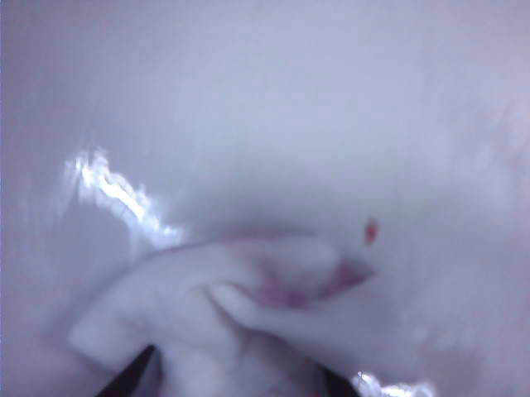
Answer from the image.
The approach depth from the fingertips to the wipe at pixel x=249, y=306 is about 0.5cm.
